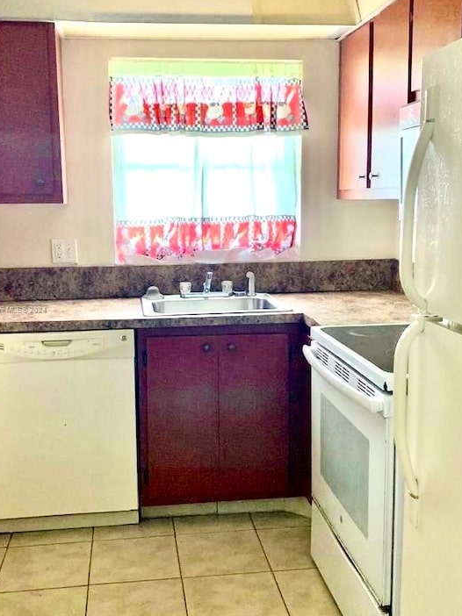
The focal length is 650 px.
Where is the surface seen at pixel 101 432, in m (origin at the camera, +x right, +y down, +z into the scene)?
(-0.52, 0.50, 2.62)

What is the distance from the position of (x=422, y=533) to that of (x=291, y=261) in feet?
6.58

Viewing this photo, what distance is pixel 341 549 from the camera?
2088mm

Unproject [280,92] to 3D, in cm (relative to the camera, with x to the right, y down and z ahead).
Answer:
(23, -101, 306)

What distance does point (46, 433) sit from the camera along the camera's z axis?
8.49 feet

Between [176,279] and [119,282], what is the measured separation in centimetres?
28

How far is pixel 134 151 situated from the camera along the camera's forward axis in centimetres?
304

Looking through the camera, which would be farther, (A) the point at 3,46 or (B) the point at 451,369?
(A) the point at 3,46

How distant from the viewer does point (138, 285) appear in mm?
3115

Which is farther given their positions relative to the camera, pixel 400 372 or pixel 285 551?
pixel 285 551

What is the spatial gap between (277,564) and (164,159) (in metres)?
1.84

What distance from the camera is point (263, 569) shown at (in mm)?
2416

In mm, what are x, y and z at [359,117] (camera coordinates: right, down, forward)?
(561, -833, 2857)

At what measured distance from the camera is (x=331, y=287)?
3.27m

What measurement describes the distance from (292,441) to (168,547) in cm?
66

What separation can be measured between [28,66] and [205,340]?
52.5 inches

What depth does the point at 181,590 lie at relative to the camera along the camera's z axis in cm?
229

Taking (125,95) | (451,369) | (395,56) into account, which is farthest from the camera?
(125,95)

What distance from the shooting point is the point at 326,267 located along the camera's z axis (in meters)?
3.26

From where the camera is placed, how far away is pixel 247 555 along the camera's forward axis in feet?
8.24

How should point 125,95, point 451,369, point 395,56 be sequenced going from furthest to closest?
point 125,95 → point 395,56 → point 451,369

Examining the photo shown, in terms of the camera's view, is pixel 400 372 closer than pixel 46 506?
Yes

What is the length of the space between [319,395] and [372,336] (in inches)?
10.9
